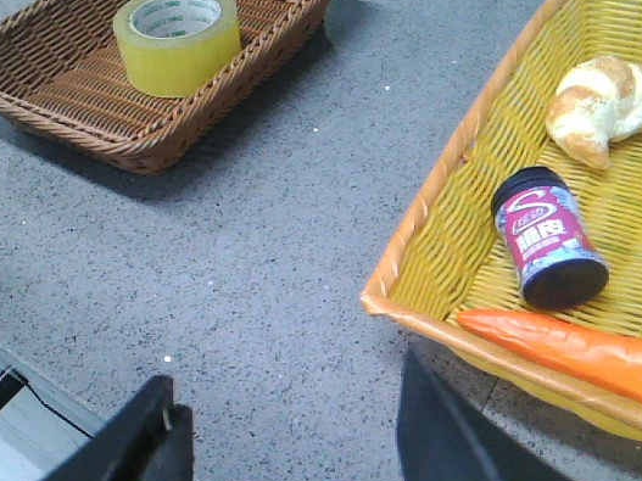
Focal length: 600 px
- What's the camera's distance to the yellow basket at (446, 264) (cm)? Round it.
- That's 36 centimetres.
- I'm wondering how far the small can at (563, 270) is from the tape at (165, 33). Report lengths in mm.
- My estimate is 401 millimetres.
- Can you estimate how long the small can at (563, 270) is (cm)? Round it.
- 9 centimetres or so.
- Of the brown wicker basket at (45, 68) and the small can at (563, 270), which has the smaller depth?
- That's the small can.
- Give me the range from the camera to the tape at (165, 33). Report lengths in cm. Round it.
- 55 centimetres, roughly.
